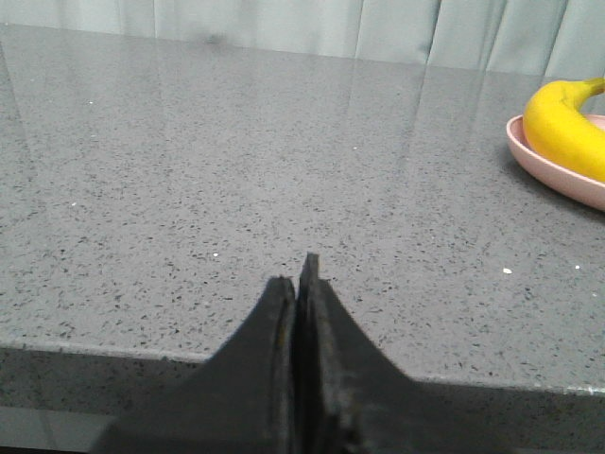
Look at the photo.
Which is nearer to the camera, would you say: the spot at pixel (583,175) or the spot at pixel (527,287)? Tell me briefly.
The spot at pixel (527,287) is nearer.
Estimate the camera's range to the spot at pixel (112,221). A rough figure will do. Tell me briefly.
Approximately 27cm.
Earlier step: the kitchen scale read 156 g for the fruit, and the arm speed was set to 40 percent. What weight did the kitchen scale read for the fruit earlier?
156 g
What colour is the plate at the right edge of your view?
Pink
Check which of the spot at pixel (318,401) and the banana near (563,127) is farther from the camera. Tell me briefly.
I think the banana near (563,127).
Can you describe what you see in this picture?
A speckled grey countertop fills most of the view, with a yellow banana on a pink plate at the right edge and dark gripper fingers at the bottom.
